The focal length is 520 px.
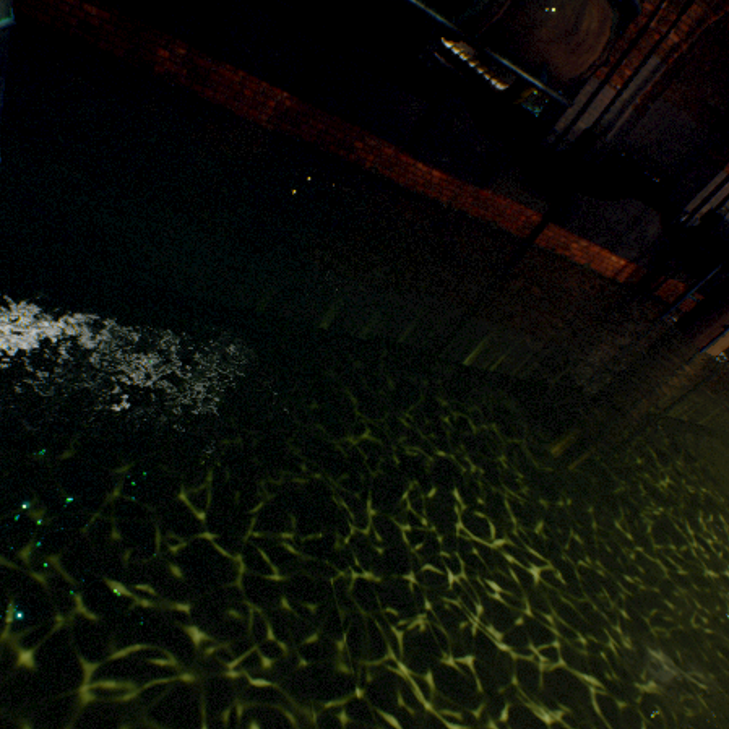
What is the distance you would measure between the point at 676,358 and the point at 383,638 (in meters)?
8.09

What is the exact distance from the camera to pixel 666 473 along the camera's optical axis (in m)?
15.4

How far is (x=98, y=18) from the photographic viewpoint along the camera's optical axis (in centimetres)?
581

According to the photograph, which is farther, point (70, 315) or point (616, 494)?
point (616, 494)

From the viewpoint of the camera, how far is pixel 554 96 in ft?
19.9

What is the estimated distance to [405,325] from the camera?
35.8ft

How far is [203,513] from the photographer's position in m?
7.12

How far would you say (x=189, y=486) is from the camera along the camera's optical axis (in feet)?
23.7

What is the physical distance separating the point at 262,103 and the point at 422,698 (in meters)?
8.22

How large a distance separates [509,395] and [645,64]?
710 centimetres

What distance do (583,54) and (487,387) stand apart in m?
7.54

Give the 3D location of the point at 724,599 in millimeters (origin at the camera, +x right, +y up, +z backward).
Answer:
(8224, -5442, -12370)

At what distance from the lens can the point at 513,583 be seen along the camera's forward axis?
369 inches

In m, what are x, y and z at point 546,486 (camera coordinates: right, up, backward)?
(4.05, -2.78, -11.94)

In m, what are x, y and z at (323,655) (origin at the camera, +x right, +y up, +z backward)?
(-0.53, -3.67, -6.42)

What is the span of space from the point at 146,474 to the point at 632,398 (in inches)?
388

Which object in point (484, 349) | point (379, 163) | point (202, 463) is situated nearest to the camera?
point (202, 463)

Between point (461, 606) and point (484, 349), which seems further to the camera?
point (484, 349)

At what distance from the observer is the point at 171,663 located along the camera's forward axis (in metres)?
5.60

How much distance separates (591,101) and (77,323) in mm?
10420

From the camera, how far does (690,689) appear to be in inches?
382

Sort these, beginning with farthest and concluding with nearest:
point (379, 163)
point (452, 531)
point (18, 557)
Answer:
point (452, 531), point (379, 163), point (18, 557)
